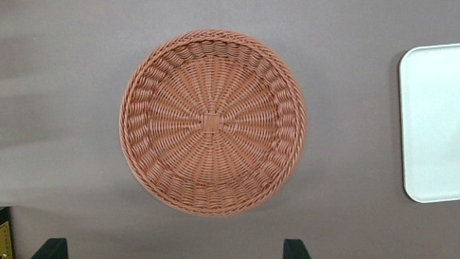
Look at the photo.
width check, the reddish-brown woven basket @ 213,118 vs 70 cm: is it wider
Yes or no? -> no
